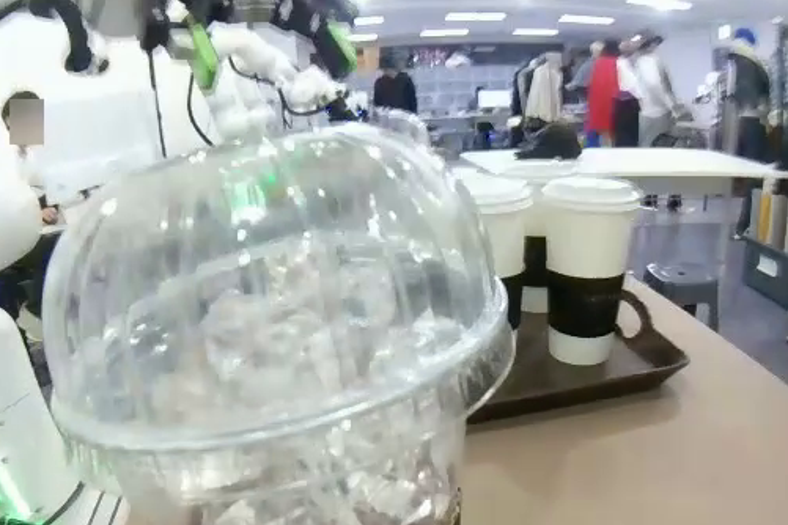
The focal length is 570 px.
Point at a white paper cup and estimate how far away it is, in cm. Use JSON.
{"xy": [589, 212], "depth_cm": 44.8}
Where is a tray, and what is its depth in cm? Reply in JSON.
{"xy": [585, 385], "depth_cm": 45.7}
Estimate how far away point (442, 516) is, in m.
0.100
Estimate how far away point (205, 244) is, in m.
0.088
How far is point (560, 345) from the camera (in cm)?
53.2
